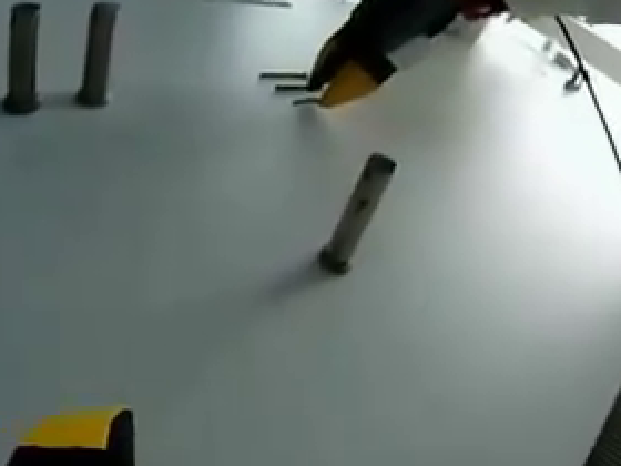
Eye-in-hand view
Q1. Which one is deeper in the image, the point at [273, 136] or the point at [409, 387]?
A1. the point at [273, 136]

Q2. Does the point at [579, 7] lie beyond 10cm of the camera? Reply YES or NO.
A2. YES

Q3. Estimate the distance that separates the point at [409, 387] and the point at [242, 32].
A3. approximately 39.8cm

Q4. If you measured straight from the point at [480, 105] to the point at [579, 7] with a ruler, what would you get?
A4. approximately 26.2cm

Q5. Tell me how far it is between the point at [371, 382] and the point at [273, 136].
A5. approximately 18.6cm

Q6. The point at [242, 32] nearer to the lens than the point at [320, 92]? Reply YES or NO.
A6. NO

